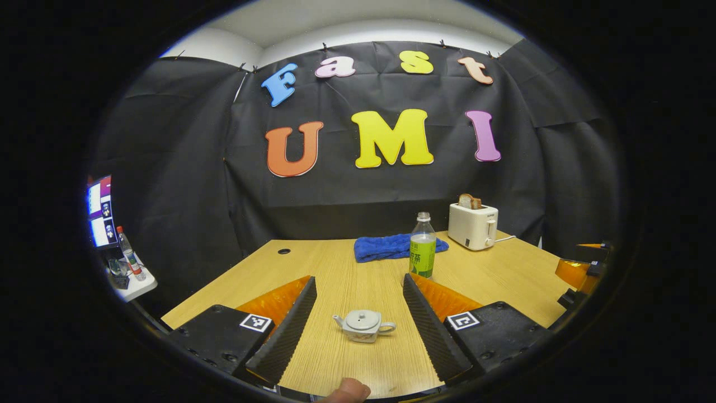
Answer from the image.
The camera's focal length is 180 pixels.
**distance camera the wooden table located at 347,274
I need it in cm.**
47.9 centimetres.

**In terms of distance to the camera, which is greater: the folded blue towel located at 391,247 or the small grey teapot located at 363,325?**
The folded blue towel.

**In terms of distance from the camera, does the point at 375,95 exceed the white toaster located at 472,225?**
Yes.

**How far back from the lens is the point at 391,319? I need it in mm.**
278 millimetres.

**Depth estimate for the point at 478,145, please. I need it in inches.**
24.7 inches.

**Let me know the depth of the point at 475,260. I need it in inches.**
17.7 inches.

